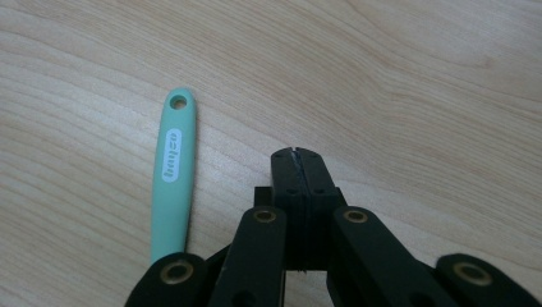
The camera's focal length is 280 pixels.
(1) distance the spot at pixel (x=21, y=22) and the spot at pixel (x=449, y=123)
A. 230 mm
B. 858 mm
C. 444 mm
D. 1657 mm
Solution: A.
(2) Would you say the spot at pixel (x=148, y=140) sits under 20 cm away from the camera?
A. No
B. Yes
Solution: B.
